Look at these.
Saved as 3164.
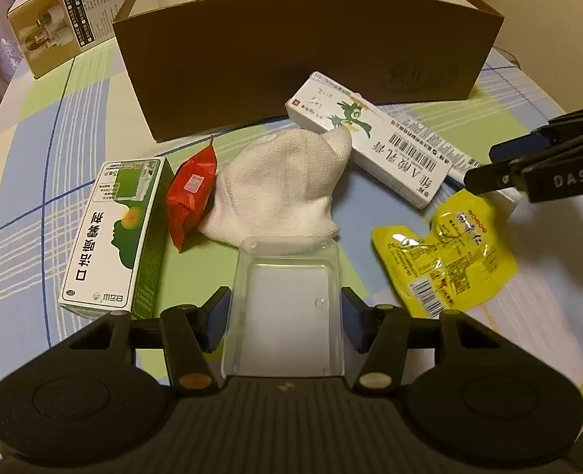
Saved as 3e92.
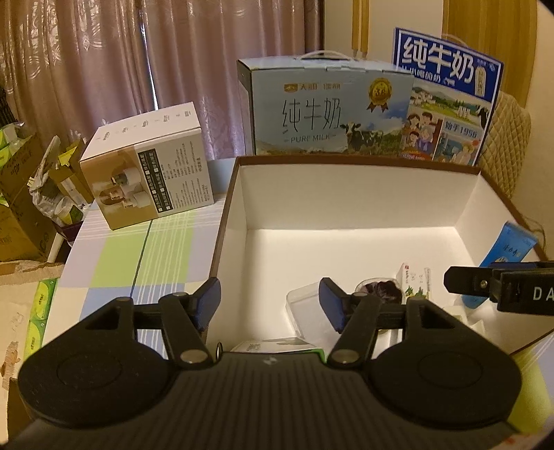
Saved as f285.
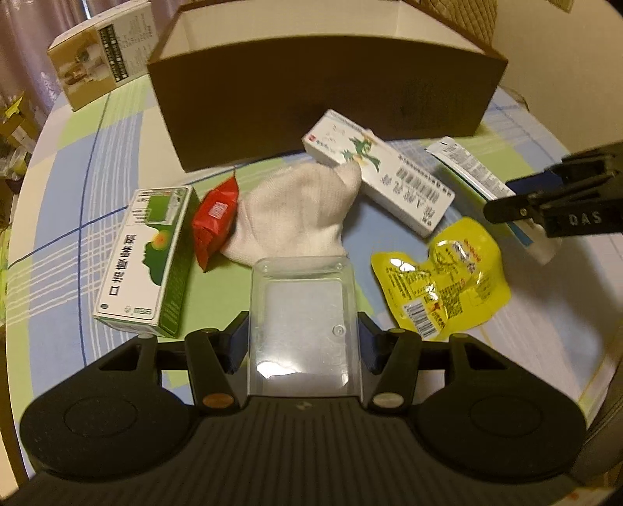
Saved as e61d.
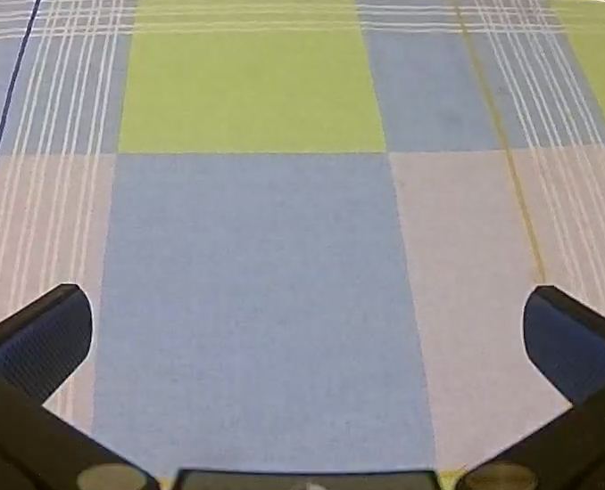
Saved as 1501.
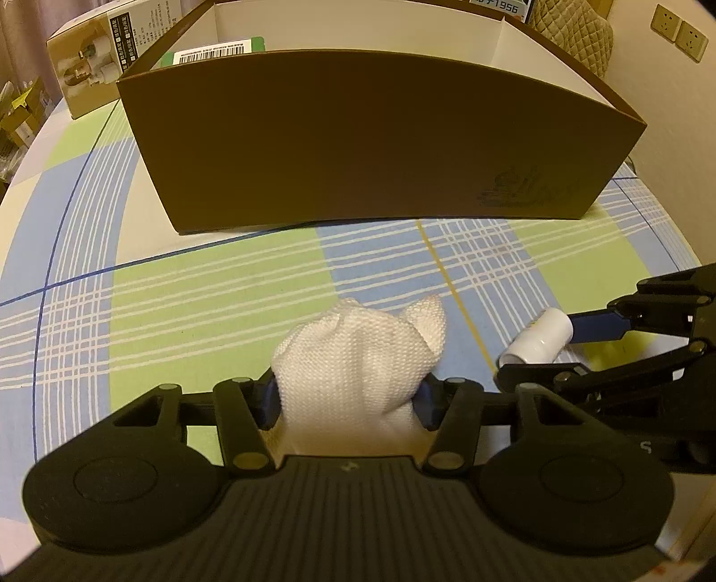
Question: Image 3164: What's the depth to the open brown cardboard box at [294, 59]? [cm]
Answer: approximately 20.5 centimeters

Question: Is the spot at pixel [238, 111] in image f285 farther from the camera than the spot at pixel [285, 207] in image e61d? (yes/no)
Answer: no

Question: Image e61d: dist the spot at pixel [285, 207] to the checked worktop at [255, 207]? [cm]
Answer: approximately 1.5 centimeters

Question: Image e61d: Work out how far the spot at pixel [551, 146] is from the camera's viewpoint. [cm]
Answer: approximately 36.9 centimeters

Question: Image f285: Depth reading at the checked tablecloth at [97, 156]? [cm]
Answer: approximately 27.5 centimeters

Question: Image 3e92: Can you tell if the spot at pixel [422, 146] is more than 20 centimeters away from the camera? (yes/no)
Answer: yes

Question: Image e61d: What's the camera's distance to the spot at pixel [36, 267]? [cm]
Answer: approximately 31.1 centimeters

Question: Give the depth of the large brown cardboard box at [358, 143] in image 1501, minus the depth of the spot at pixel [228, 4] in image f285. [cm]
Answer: -12.3 centimeters

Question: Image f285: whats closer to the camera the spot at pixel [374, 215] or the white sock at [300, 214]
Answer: the white sock at [300, 214]

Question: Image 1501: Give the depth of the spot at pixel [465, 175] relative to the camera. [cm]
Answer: approximately 19.4 centimeters

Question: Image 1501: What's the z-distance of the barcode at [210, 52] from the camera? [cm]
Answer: approximately 12.6 centimeters

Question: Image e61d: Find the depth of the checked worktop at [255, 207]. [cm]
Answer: approximately 33.7 centimeters

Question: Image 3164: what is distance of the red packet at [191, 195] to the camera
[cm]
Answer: approximately 17.4 centimeters

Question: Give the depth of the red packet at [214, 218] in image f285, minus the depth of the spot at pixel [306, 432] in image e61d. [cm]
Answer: -9.8 centimeters

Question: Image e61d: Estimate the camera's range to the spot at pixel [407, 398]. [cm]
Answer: approximately 29.3 centimeters

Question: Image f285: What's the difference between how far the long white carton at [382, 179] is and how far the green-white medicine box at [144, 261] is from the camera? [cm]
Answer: approximately 3.4 centimeters

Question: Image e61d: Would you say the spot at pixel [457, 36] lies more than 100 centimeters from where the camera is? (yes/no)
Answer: no

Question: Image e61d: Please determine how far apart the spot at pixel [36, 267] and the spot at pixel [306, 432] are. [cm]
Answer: approximately 15.1 centimeters

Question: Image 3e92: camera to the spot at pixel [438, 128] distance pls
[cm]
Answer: approximately 40.8 centimeters

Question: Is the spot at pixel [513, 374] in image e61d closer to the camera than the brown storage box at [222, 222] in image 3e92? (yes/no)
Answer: no

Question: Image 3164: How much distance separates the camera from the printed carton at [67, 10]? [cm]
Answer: approximately 25.5 centimeters

